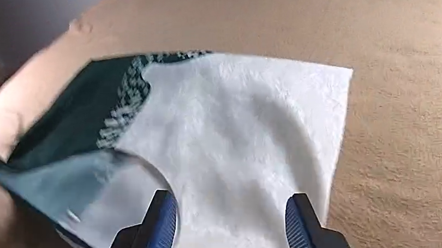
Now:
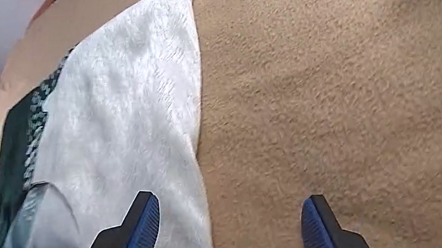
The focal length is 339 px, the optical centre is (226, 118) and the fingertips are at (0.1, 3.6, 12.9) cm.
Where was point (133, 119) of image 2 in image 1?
[269, 155]
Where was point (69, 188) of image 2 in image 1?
[180, 185]
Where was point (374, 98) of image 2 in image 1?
out of view
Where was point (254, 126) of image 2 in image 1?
[367, 220]
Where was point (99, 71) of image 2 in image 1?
[240, 90]
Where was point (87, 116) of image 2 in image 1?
[213, 124]
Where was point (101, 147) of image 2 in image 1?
[227, 162]
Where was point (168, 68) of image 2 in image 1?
[313, 139]
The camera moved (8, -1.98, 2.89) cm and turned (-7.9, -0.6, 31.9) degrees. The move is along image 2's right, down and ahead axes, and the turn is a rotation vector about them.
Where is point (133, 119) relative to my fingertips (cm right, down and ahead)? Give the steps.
In image 1: (269, 155)
Lens distortion: small
Corrected for the turn = (269, 155) rotated by (7.9, 0.6, -31.9) degrees = (273, 81)
Disparity in x = 273 - 133 = 140 px
Pixels from centre = 273 - 226 = 47 px
Depth = (focal length · move right - pixels from centre · move ahead) / disparity = (339 · 8 - 47 · 2.89) / 140 = (2712 - 135.83) / 140 = 2576.17 / 140 = 18.4 cm
Right of the camera ≈ -5.2 cm
Down from the camera ≈ 0.0 cm
Offset = (right, down, depth) - fingertips = (-5.2, 0.0, 18.4) - (0.1, 3.6, 12.9) = (-5.3, -3.6, 5.5) cm
Between the fingers? no
